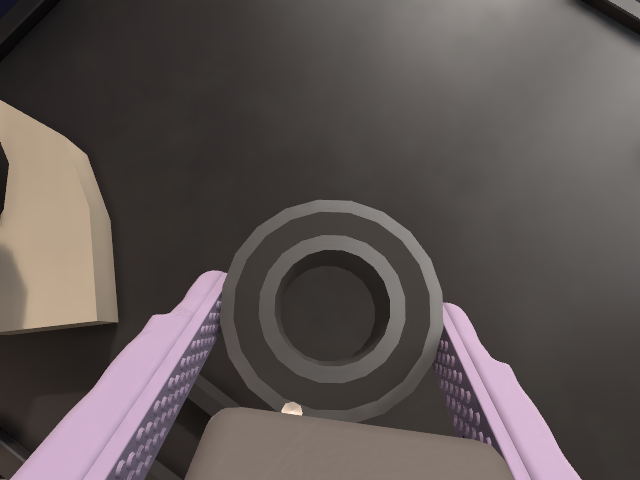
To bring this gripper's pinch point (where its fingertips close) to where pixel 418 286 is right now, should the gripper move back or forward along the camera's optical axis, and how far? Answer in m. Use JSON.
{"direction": "back", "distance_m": 0.019}

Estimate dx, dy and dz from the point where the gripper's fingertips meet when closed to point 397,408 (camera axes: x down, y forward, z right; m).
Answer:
(0.062, 0.068, 0.036)

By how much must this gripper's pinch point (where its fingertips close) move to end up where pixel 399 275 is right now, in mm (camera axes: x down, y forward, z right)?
(-13, -19, 22)

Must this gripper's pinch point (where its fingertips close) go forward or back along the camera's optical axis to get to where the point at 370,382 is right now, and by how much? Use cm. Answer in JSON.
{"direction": "back", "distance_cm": 2.6}

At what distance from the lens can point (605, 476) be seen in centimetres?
23.1

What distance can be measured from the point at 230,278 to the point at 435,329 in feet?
0.222

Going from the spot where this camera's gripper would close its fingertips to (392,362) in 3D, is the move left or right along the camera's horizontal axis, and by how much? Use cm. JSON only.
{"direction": "right", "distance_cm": 1.9}

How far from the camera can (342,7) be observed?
0.927 feet

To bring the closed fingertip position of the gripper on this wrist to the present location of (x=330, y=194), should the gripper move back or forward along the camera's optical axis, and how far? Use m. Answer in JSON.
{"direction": "forward", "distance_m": 0.090}

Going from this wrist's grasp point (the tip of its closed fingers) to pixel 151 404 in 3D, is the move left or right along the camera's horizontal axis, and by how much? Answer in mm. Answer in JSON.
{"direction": "left", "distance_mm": 38}

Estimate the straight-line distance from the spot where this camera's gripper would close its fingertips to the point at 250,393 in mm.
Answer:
95

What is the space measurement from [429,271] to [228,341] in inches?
2.69

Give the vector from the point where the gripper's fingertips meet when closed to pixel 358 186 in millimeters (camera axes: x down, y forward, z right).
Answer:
(-55, 92, 18)

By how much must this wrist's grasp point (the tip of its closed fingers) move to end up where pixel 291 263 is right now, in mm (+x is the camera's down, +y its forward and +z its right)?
(-17, -19, -13)

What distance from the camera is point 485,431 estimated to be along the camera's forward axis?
0.103 meters

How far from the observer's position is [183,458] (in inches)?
8.91

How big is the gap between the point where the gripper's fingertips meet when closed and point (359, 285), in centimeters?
8.2

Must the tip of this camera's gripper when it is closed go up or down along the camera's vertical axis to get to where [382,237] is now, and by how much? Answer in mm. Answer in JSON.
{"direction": "up", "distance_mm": 26}

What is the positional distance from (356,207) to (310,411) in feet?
0.219

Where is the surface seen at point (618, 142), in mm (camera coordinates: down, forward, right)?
(-58, 269, 177)
